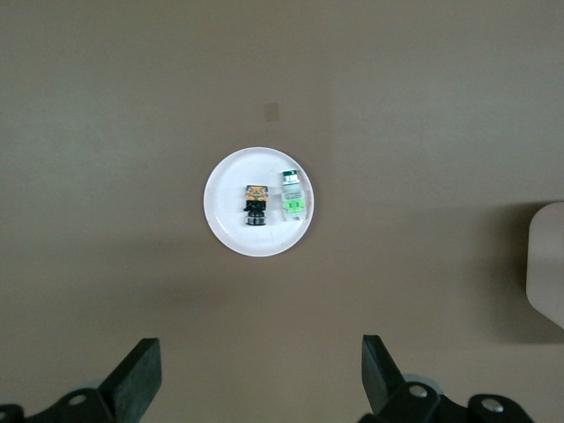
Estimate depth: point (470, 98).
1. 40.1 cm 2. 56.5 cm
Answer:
2
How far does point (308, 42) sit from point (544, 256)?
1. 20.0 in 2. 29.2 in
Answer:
1
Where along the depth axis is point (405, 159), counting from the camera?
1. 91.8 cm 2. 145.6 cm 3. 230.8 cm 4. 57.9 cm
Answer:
4
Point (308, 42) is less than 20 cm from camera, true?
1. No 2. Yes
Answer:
1
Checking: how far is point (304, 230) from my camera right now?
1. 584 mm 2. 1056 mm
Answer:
1
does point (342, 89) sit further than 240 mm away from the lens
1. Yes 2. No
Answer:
1
